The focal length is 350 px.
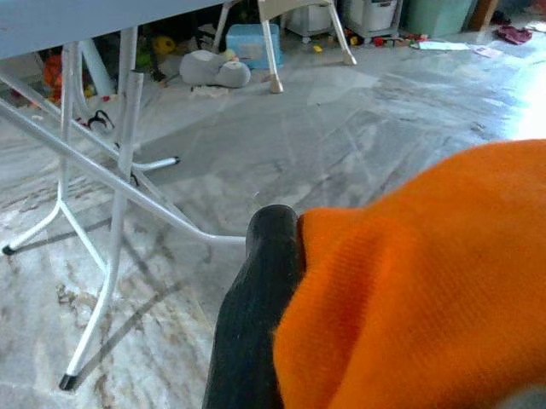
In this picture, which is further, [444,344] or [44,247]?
[44,247]

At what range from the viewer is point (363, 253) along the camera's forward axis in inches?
2.65

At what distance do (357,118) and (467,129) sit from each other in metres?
0.428

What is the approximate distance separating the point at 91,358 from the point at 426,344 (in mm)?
879

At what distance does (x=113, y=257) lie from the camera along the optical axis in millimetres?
725

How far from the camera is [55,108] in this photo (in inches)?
32.74

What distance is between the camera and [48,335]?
0.793 meters

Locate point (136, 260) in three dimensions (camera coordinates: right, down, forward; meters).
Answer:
(-0.380, 0.151, 0.942)

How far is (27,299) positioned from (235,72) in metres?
1.196

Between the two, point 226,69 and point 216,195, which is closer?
point 216,195

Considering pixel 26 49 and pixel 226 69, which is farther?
pixel 226 69

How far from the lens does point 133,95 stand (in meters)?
0.607

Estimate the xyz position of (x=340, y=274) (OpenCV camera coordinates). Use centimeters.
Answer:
(1.2, 1.3, 6.5)

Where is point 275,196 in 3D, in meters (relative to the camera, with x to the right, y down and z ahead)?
(0.001, -0.027, 1.105)

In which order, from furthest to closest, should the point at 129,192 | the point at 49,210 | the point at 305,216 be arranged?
the point at 49,210, the point at 129,192, the point at 305,216

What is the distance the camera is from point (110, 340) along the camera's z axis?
787 mm

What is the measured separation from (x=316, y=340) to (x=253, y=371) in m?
0.012

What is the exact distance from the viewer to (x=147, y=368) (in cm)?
74.5

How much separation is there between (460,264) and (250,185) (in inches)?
42.74

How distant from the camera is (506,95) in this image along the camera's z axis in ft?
5.029

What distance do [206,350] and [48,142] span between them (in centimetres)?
52.5

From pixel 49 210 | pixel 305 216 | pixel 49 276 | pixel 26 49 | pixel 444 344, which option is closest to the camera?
pixel 444 344

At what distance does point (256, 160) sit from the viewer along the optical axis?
48.57 inches
